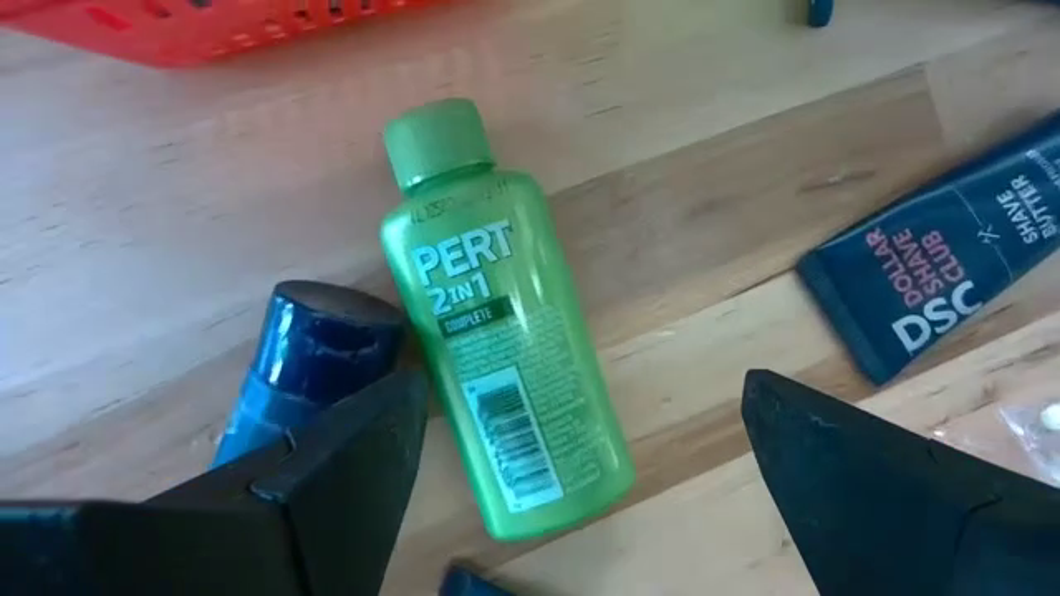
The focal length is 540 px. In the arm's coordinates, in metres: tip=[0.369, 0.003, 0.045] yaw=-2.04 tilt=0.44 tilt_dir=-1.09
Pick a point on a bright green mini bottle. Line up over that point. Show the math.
Bright green mini bottle: at (499, 350)
Spot straight below the gripper: (572, 391)
Offset right in the picture ~ -0.016 m
Offset up in the picture ~ 0.009 m
Picture right, in the arm's axes = (cos(yaw), sin(yaw)) = (cos(-2.04), sin(-2.04)) = (-0.452, -0.892)
Picture up, in the arm's axes = (-sin(yaw), cos(yaw)) = (0.892, -0.452)
Move = offset right * picture right + offset up * picture up = -0.016 * (-0.452, -0.892) + 0.009 * (0.892, -0.452) = (0.015, 0.010) m
Target = tip + move = (0.369, 0.003) + (0.015, 0.010) = (0.384, 0.013) m
Length of the move = sqrt(0.015**2 + 0.010**2) = 0.018 m
Lined up to begin with (within 0.02 m)? 0.018 < 0.02, so yes
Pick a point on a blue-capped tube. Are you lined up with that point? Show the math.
Blue-capped tube: at (307, 355)
Spot straight below the gripper: (572, 391)
Offset right in the picture ~ -0.053 m
Offset up in the picture ~ 0.009 m
Picture right, in the arm's axes = (cos(yaw), sin(yaw)) = (cos(-2.04), sin(-2.04)) = (-0.452, -0.892)
Picture up, in the arm's axes = (-sin(yaw), cos(yaw)) = (0.892, -0.452)
Move = offset right * picture right + offset up * picture up = -0.053 * (-0.452, -0.892) + 0.009 * (0.892, -0.452) = (0.032, 0.043) m
Target = tip + move = (0.369, 0.003) + (0.032, 0.043) = (0.401, 0.046) m
Length of the move = sqrt(0.032**2 + 0.043**2) = 0.054 m
Lined up (within 0.02 m)? 0.054 >= 0.02, so no
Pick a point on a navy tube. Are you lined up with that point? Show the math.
Navy tube: at (944, 267)
Spot straight below the gripper: (572, 391)
Offset right in the picture ~ 0.109 m
Offset up in the picture ~ 0.028 m
Picture right, in the arm's axes = (cos(yaw), sin(yaw)) = (cos(-2.04), sin(-2.04)) = (-0.452, -0.892)
Picture up, in the arm's axes = (-sin(yaw), cos(yaw)) = (0.892, -0.452)
Move = offset right * picture right + offset up * picture up = 0.109 * (-0.452, -0.892) + 0.028 * (0.892, -0.452) = (-0.024, -0.110) m
Target = tip + move = (0.369, 0.003) + (-0.024, -0.110) = (0.345, -0.107) m
Length of the move = sqrt((-0.024)**2 + (-0.110)**2) = 0.113 m
Lined up (within 0.02 m)? 0.113 >= 0.02, so no
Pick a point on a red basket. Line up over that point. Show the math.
Red basket: at (201, 25)
Spot straight below the gripper: (572, 391)
Offset right in the picture ~ -0.073 m
Offset up in the picture ~ 0.073 m
Picture right, in the arm's axes = (cos(yaw), sin(yaw)) = (cos(-2.04), sin(-2.04)) = (-0.452, -0.892)
Picture up, in the arm's axes = (-sin(yaw), cos(yaw)) = (0.892, -0.452)
Move = offset right * picture right + offset up * picture up = -0.073 * (-0.452, -0.892) + 0.073 * (0.892, -0.452) = (0.098, 0.032) m
Target = tip + move = (0.369, 0.003) + (0.098, 0.032) = (0.467, 0.035) m
Length of the move = sqrt(0.098**2 + 0.032**2) = 0.103 m
Lined up to begin with (within 0.02 m)? 0.103 >= 0.02, so no
